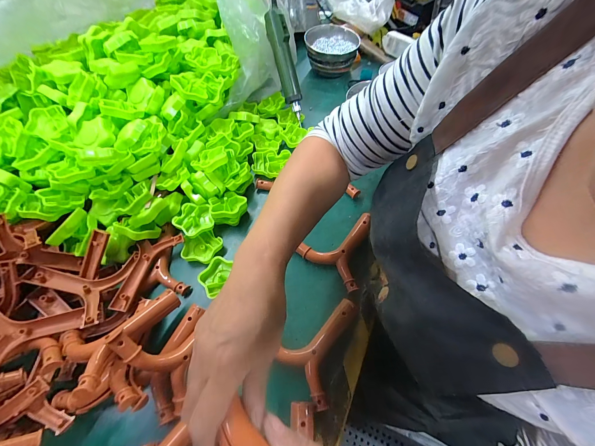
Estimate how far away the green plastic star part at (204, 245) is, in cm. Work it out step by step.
Edge pixels: (182, 247), (222, 247)
Real size ~ 7.2 cm
Size in pixels = 222 - 182 = 40 px
Focal length ~ 260 px
Depth = focal length * real size / size in pixels = 260 * 7.2 / 40 = 46.8 cm
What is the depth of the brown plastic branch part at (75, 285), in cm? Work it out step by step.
Edge pixels: (25, 280), (123, 280)
Real size ~ 15.2 cm
Size in pixels = 123 - 25 = 98 px
Depth = focal length * real size / size in pixels = 260 * 15.2 / 98 = 40.3 cm
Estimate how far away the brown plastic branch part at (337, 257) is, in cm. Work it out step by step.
Edge pixels: (296, 251), (369, 213)
Real size ~ 14.6 cm
Size in pixels = sqrt((369 - 296)**2 + (251 - 213)**2) = 82 px
Depth = focal length * real size / size in pixels = 260 * 14.6 / 82 = 46.3 cm
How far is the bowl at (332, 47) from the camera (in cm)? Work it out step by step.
Edge pixels: (304, 42), (360, 42)
Real size ~ 16.5 cm
Size in pixels = 360 - 304 = 56 px
Depth = focal length * real size / size in pixels = 260 * 16.5 / 56 = 76.6 cm
